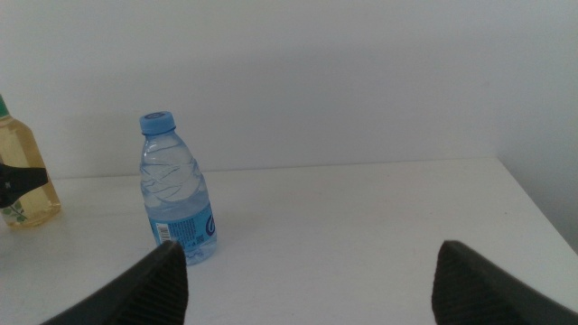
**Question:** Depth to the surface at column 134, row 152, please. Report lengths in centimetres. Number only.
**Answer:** 67.5

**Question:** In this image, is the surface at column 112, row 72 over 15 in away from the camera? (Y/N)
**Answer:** Y

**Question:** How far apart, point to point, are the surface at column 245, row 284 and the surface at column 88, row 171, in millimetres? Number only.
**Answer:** 433

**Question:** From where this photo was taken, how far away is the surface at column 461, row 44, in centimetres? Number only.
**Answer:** 55.1

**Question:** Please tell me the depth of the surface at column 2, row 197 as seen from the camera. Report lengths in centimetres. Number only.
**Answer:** 46.5

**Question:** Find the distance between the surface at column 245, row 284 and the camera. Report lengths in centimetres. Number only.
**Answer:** 40.0

